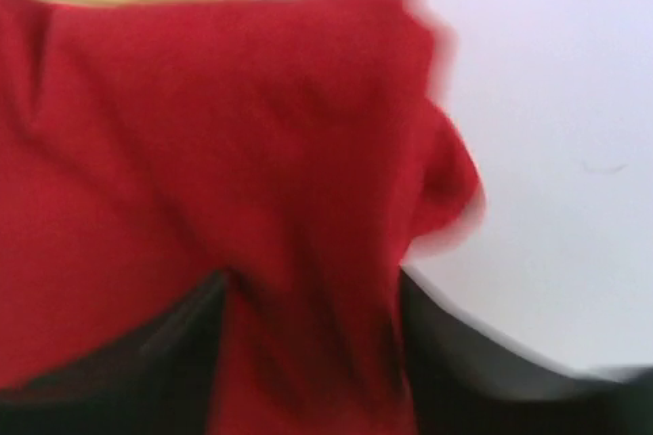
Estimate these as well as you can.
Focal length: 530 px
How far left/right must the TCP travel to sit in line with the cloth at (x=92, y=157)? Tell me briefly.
Estimate: 6.4 centimeters to the left.
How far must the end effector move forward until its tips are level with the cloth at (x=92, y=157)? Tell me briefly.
Looks like 3.2 centimeters.
